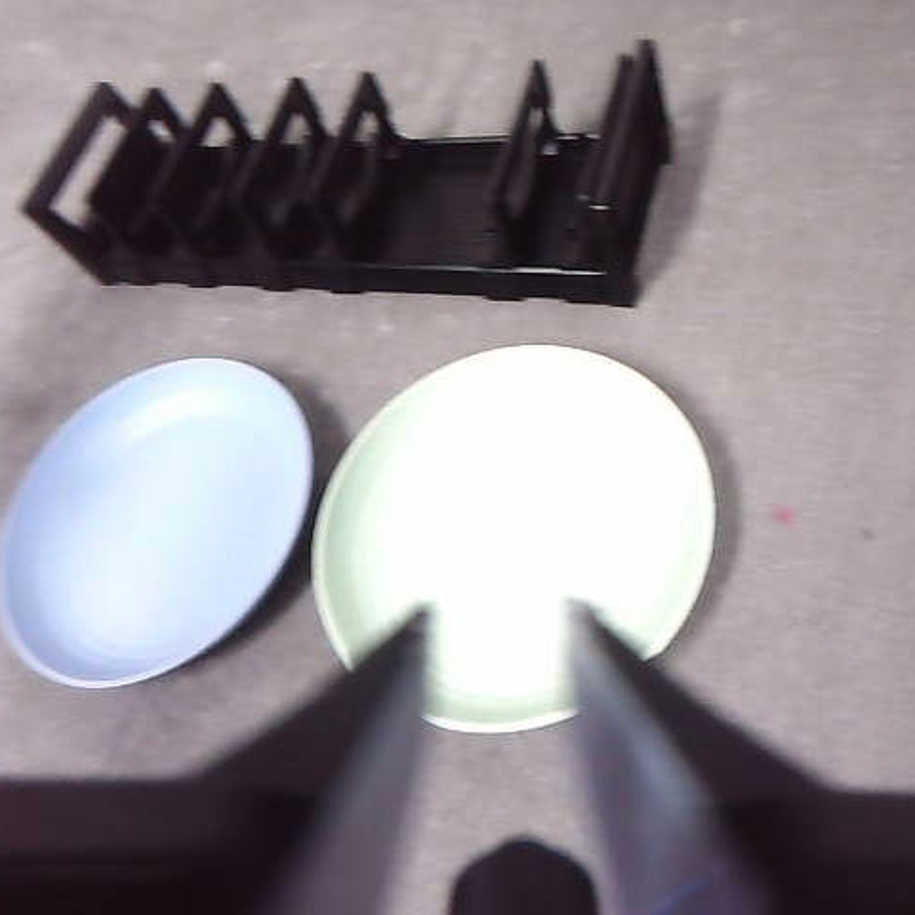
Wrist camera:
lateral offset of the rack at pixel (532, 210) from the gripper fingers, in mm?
13 millimeters to the right
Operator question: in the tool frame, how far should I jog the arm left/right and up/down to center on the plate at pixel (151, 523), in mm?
212 millimeters to the left, 150 millimeters down
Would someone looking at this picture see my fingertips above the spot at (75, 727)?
yes
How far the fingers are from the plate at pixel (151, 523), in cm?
43.2 centimeters
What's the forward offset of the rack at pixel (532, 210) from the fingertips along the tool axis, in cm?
42.4 centimeters
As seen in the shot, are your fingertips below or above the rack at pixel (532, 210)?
below
